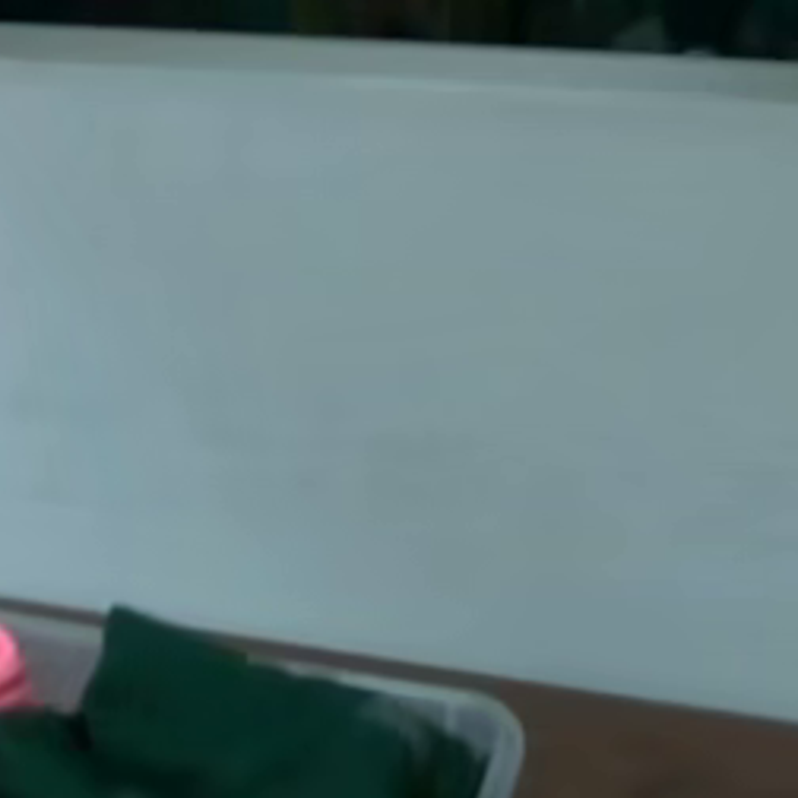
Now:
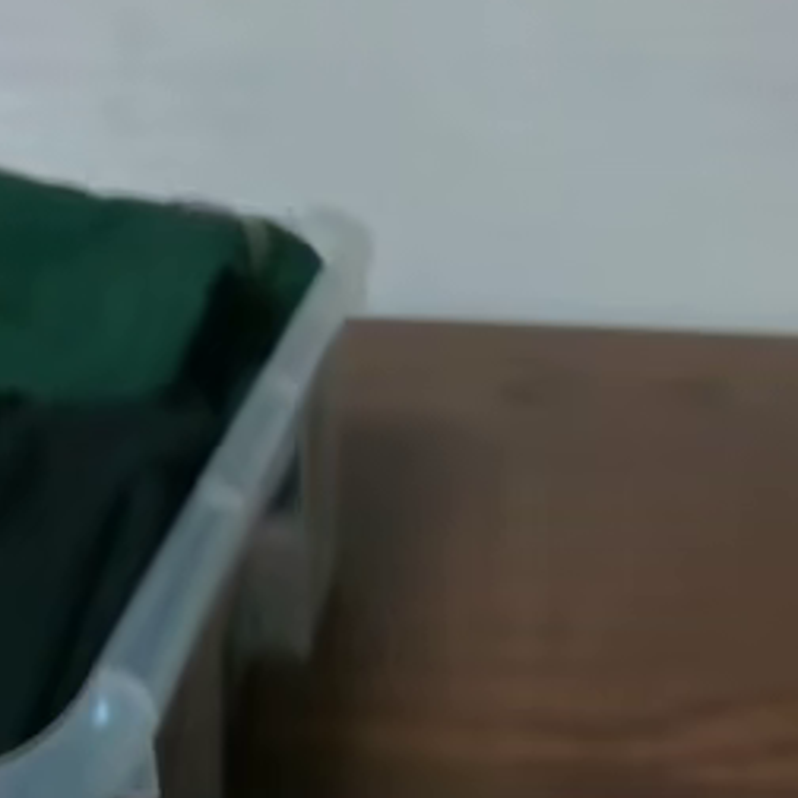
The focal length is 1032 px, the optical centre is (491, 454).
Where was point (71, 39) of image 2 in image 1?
[268, 425]
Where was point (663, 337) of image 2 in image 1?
[786, 732]
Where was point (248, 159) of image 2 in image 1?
[409, 535]
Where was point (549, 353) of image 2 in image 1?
[673, 743]
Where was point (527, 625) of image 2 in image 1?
out of view
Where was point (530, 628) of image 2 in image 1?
out of view
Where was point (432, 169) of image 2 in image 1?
[575, 559]
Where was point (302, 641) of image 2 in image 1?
out of view
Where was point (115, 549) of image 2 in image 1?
out of view
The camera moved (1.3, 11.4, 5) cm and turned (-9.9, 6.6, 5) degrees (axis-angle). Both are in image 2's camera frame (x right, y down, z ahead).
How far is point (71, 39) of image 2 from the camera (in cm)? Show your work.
Same point in image 1: (268, 425)
Lens distortion: small
With the camera's turn undone = (268, 425) rotated by (9.9, -6.6, -5) degrees = (124, 266)
Parallax in y = 266 − 39 = 227 px
Pixels from centre = 266 − 454 = -188 px
Depth = (focal length × move down − pixels from centre × move ahead) ÷ parallax = (1032 × 11.4 − (-188) × 5) ÷ 227 = (11764.8 − (-940)) ÷ 227 = 12704.8 ÷ 227 = 56.0 cm
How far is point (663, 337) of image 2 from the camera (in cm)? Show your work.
Same point in image 1: (786, 732)
Lens distortion: small
With the camera's turn undone = (786, 732) rotated by (9.9, -6.6, -5) degrees = (669, 523)
Parallax in y = 523 − 337 = 186 px
Pixels from centre = 523 − 454 = 69 px
Depth = (focal length × move down − pixels from centre × move ahead) ÷ parallax = (1032 × 11.4 − 69 × 5) ÷ 186 = (11764.8 − 345) ÷ 186 = 11419.8 ÷ 186 = 61.4 cm
